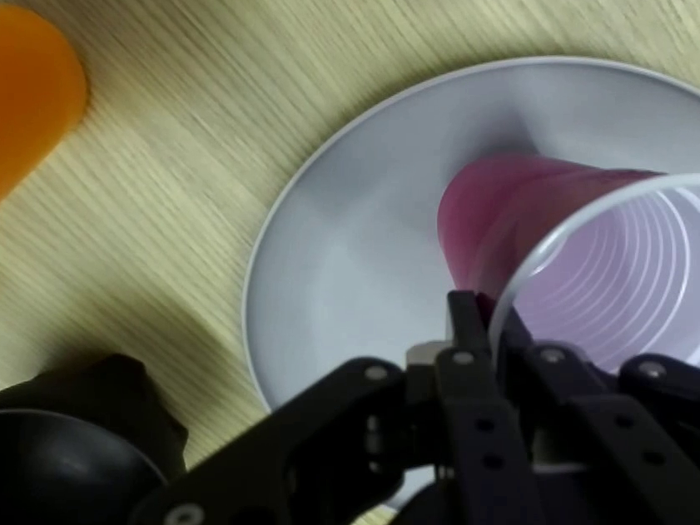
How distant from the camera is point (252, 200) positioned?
11.03 inches

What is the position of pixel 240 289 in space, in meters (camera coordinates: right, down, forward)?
(-0.054, 0.013, 0.304)

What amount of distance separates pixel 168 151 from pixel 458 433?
217mm

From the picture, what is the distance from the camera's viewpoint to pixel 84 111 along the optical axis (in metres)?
0.265

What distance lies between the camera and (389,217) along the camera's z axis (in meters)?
0.275

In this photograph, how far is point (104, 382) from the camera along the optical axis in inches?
11.85

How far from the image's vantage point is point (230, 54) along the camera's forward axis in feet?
0.819

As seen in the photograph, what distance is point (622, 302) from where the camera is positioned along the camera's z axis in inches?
8.55

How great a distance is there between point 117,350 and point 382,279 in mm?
150

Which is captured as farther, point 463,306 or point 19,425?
point 19,425

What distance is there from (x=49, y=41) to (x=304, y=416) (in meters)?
0.203

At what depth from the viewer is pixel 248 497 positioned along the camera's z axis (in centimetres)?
8.7

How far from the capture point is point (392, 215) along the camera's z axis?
27.5 cm

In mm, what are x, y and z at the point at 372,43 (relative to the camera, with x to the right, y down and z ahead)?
(9, -88, 243)

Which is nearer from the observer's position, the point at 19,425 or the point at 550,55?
the point at 550,55

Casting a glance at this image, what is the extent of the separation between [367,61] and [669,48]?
119 mm

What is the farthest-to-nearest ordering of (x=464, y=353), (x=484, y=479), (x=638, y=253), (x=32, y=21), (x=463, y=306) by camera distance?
(x=32, y=21), (x=638, y=253), (x=463, y=306), (x=464, y=353), (x=484, y=479)

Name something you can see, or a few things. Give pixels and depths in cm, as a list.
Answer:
- magenta cup (626, 264): 21.8 cm
- black footed bowl (53, 480): 34.5 cm
